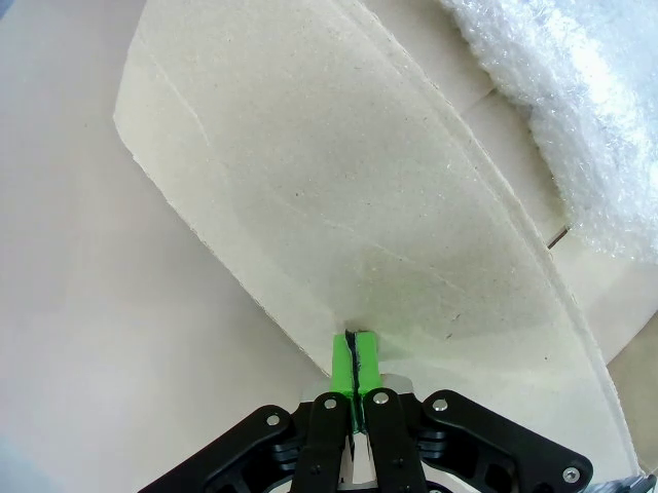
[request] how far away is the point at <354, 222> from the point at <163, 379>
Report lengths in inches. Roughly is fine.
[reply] 7 inches
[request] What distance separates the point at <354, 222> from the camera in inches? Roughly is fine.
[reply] 5 inches
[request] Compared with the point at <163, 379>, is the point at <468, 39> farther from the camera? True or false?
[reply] false
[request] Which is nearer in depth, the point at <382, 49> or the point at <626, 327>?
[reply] the point at <382, 49>
